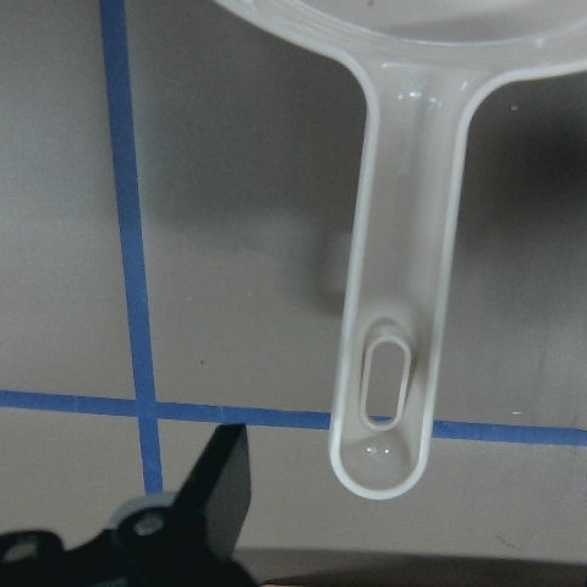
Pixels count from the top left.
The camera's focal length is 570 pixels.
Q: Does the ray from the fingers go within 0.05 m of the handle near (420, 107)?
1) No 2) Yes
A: 1
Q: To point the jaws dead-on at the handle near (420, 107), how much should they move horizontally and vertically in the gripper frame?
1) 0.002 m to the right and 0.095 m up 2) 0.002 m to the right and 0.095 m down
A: 1
